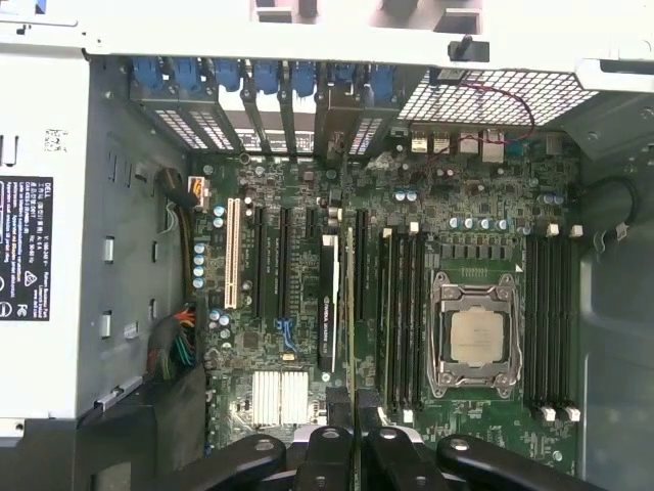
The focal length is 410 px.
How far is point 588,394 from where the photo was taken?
32.8cm

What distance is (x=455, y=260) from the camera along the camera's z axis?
0.33 m

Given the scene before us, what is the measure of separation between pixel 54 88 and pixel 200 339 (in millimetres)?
192

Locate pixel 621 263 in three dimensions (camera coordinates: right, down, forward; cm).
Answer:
(22.1, 0.9, 29.8)

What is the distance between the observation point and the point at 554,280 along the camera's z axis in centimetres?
33.3

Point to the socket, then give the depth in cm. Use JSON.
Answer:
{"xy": [478, 338], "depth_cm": 32.7}

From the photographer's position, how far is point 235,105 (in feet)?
0.75

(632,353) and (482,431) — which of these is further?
(482,431)

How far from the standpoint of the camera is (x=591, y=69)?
203mm

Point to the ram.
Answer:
[349, 306]

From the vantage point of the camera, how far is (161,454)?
0.714ft

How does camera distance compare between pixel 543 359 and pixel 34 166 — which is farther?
pixel 543 359

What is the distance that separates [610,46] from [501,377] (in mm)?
243

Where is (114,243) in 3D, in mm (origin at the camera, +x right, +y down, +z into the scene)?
(-111, -4, 213)

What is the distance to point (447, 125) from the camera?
301 millimetres

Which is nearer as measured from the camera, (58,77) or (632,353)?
(58,77)

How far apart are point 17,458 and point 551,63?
0.30 meters

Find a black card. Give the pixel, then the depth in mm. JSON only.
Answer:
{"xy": [327, 302], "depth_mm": 261}

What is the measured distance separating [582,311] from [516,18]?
264 millimetres

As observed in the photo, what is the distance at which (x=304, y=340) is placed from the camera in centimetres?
32.8
